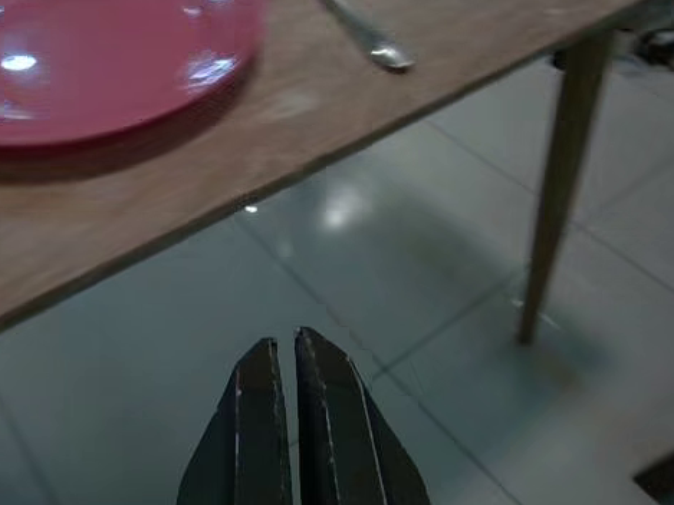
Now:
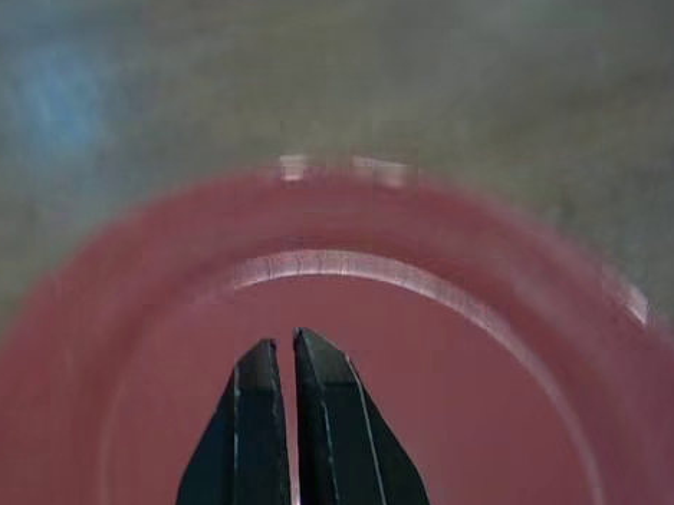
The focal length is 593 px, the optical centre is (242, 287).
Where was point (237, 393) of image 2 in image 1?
on the gripper
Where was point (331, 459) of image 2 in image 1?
on the gripper
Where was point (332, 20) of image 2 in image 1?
out of view
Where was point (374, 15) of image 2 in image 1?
out of view
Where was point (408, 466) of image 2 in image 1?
on the gripper
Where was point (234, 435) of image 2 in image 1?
on the gripper
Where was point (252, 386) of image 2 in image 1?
on the gripper
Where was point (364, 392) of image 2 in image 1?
on the gripper
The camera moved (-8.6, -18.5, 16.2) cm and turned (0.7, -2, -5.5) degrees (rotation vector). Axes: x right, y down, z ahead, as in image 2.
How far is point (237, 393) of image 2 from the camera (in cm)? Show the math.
In image 1: it moves with the camera, so can't triangulate
Depth by eye ≈ 8.4 cm
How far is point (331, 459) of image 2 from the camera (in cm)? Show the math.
In image 1: it moves with the camera, so can't triangulate
Depth by eye ≈ 7.2 cm
